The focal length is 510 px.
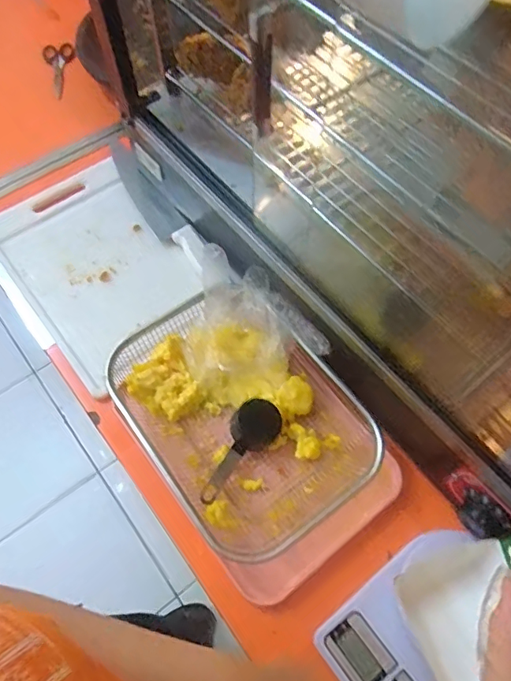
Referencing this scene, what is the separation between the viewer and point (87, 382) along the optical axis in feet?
2.409

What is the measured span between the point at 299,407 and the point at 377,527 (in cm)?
15.5

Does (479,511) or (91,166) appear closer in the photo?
(479,511)

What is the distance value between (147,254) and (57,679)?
582mm

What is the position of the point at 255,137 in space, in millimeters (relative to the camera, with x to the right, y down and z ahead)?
(0, -175, 438)

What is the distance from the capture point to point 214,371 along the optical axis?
584mm

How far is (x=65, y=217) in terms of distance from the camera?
0.763m

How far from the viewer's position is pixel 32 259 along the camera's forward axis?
0.736m

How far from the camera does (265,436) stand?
0.584m

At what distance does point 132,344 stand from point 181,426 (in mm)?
115

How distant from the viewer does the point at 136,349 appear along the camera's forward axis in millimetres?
620

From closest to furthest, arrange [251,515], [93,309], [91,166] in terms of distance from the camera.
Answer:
[251,515] < [93,309] < [91,166]

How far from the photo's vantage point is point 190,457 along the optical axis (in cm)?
59.1

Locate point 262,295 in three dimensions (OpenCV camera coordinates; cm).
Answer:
(0.8, -5.1, 58.7)

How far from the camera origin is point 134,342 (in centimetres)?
61.2

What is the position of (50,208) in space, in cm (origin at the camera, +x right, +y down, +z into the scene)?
(-30.9, -19.9, 76.5)

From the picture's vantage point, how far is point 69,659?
23.6 centimetres

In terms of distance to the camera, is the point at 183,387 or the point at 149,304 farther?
the point at 149,304

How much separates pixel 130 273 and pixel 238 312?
224 mm

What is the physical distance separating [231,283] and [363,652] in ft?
1.354

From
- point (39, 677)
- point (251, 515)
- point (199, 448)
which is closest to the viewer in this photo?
point (39, 677)

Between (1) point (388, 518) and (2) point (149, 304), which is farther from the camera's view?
(2) point (149, 304)

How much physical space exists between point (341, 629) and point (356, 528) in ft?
0.317
